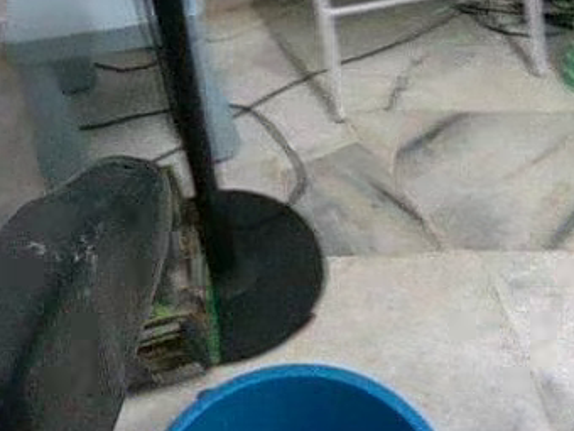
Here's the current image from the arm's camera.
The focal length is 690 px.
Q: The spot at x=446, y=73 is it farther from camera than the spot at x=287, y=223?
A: Yes
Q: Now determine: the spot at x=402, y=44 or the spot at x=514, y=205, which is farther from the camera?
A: The spot at x=402, y=44
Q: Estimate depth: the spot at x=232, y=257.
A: Approximately 965 millimetres
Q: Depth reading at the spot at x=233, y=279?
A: Approximately 971 millimetres
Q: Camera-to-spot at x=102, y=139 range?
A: Approximately 1183 millimetres
